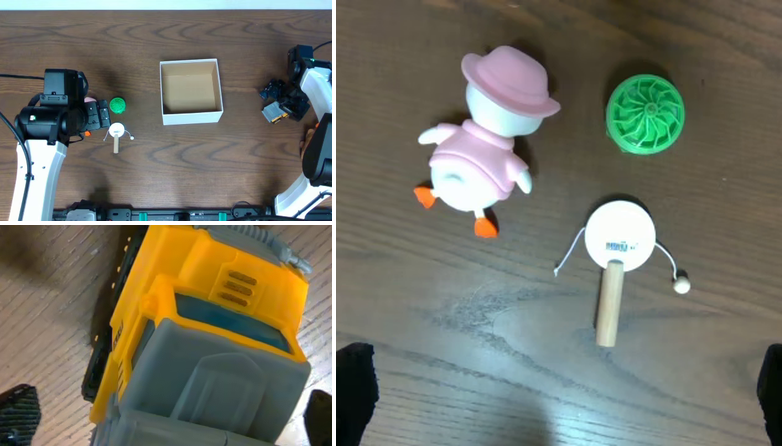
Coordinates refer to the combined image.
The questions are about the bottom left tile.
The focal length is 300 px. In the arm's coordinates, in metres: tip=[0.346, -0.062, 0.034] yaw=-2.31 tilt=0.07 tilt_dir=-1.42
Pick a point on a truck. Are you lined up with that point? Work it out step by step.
Truck: pixel (197, 322)
Going straight down, the gripper lands at: (164, 340)
Error right in the picture ≈ 0.005 m
Error up in the picture ≈ 0.039 m
Picture right, in the arm's axes = (cos(yaw), sin(yaw)) = (cos(-2.31), sin(-2.31)) = (-0.674, -0.739)
Picture up, in the arm's axes = (-sin(yaw), cos(yaw)) = (0.739, -0.674)
Move = error right * picture right + error up * picture up = 0.005 * (-0.674, -0.739) + 0.039 * (0.739, -0.674) = (0.025, -0.030) m
New position = tip + move = (0.346, -0.062) + (0.025, -0.030) = (0.371, -0.092) m
Distance to move = sqrt(0.025^2 + (-0.030)^2) = 0.039 m
Lined up (within 0.02 m)? 0.039 >= 0.02, so no
